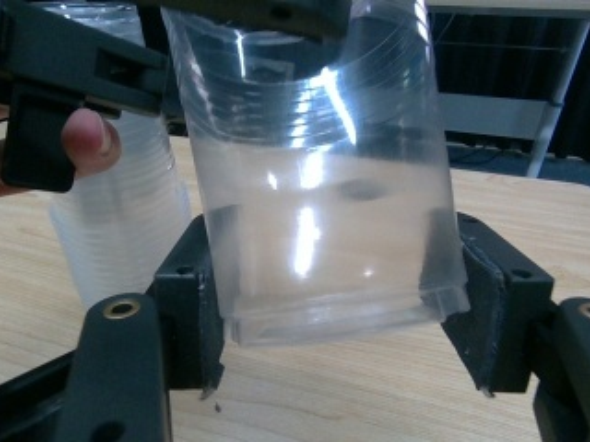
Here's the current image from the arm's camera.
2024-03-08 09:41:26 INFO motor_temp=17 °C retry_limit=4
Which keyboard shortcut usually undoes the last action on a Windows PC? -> Ctrl+Z
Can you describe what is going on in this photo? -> A black gripper has its padded jaws on either side of a clear plastic cup that is upside down above a light wooden table. Another stack of translucent cups stands behind it on the left, where a fingertip can be seen next to a black part. A dark curtain and a pale metal frame are in the background.
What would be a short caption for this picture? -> Black gripper holding a clear plastic cup
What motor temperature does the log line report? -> The log line reports a motor temperature of 17 °C.
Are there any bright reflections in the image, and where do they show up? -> Yes, white glare on the clear plastic
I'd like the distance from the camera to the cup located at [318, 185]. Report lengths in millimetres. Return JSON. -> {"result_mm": 79}
